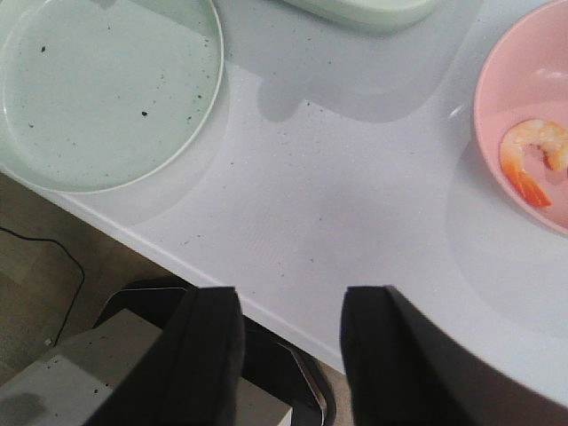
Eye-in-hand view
1. Which is farther out, the spot at pixel (437,357) or the spot at pixel (103,73)? Return JSON.
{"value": "spot at pixel (103,73)"}
2. the camera and the spot at pixel (64,303) less than 80 cm apart? Return JSON.
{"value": false}
3. The spot at pixel (386,82) further away than the spot at pixel (164,336)? Return JSON.
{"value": true}
4. Between the spot at pixel (64,303) and the spot at pixel (103,73), what's the distance (centimetres)? Return JSON.
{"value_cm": 95.4}
5. The spot at pixel (50,111) — depth (centimetres)? Return JSON.
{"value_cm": 32.1}
6. Report the depth value at the spot at pixel (262,223). I need it in centimetres. Return JSON.
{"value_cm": 29.0}
